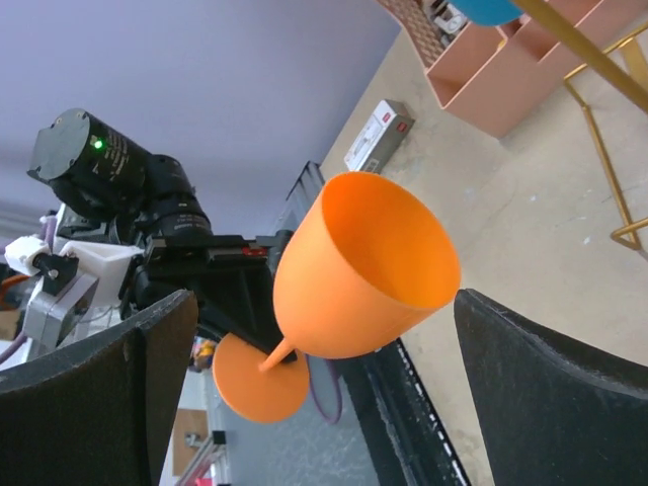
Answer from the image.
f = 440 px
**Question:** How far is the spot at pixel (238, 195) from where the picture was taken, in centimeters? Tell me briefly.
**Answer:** Around 86.6 cm.

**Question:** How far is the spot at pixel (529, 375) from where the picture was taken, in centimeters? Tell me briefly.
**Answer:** Around 9.4 cm.

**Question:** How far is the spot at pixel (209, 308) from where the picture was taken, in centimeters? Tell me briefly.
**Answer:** Around 31.2 cm.

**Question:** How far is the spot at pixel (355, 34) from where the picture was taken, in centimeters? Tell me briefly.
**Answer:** Around 71.1 cm.

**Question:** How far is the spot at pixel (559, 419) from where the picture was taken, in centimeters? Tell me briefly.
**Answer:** Around 8.1 cm.

